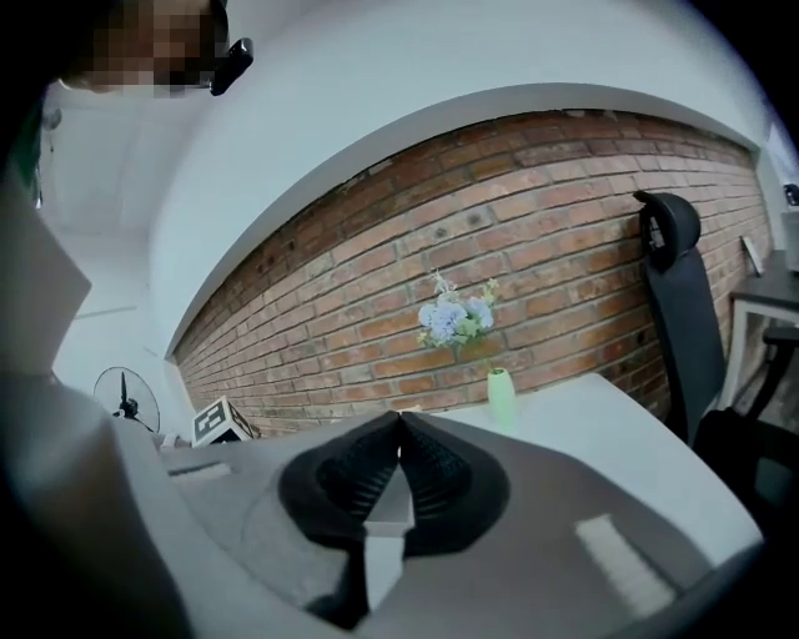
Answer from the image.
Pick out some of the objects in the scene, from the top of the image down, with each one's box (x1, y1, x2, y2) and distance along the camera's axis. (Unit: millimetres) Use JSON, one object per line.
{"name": "blue artificial flower", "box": [464, 297, 493, 329], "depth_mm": 308}
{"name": "blue artificial flower", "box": [429, 301, 467, 342], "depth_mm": 308}
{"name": "blue artificial flower", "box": [418, 305, 436, 328], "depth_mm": 336}
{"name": "green vase", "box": [487, 368, 516, 431], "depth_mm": 338}

